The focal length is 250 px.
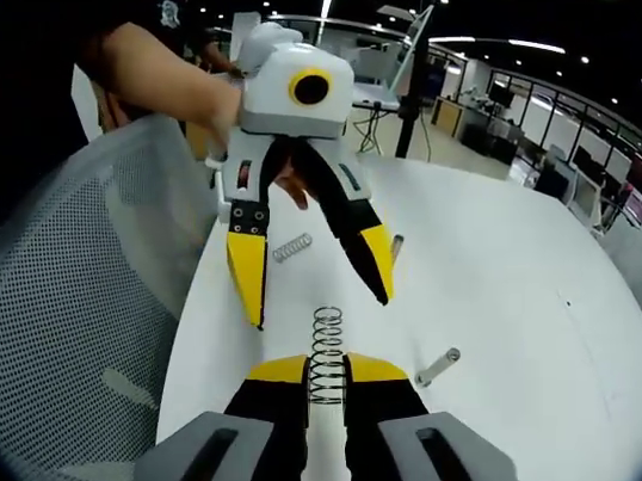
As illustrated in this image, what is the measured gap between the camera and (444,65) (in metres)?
4.444

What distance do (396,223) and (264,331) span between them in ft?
0.851

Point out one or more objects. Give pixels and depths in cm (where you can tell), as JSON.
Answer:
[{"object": "mesh chair", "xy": [71, 322]}, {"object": "loose spring", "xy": [292, 247], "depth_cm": 30.3}, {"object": "held spring", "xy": [328, 352]}]

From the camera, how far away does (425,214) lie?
41.9 cm

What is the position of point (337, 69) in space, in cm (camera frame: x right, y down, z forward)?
(1.0, -10.5, 13.0)

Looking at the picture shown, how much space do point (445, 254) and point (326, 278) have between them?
187 mm

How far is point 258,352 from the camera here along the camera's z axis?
20.2cm

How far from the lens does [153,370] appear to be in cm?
17.9

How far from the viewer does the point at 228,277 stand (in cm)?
26.2

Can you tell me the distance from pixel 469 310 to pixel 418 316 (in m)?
0.076

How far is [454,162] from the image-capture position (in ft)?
10.888

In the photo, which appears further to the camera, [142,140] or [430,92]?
[430,92]

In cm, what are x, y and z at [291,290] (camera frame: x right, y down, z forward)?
(-3.1, 5.2, 26.1)

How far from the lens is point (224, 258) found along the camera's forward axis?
0.931 feet

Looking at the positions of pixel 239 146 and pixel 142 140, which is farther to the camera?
pixel 142 140

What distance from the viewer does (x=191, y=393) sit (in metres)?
0.160

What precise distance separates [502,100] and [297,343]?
17.501 ft

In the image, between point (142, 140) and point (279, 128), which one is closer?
point (279, 128)
